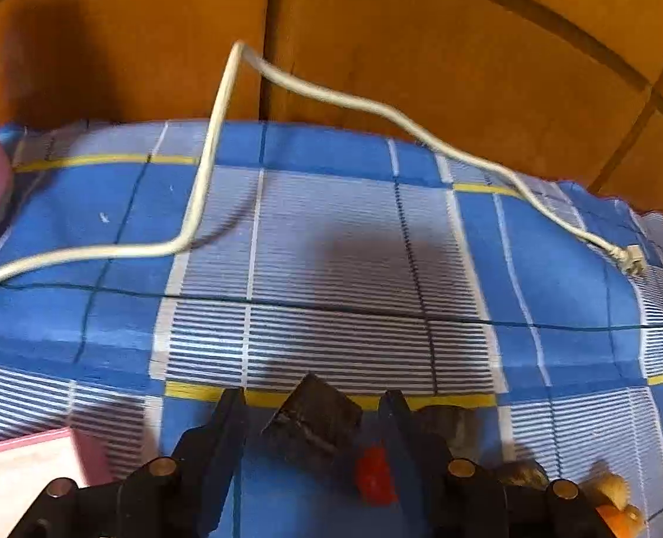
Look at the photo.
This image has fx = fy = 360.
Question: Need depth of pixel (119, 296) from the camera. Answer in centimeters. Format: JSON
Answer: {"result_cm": 15.5}

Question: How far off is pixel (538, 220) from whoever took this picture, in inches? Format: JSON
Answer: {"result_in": 9.7}

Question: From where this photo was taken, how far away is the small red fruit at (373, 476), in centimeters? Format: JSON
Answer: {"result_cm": 12.0}

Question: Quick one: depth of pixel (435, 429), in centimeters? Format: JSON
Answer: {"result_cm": 13.1}

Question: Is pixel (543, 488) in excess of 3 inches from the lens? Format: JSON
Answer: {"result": true}

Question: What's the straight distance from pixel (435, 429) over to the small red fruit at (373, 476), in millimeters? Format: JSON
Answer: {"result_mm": 31}

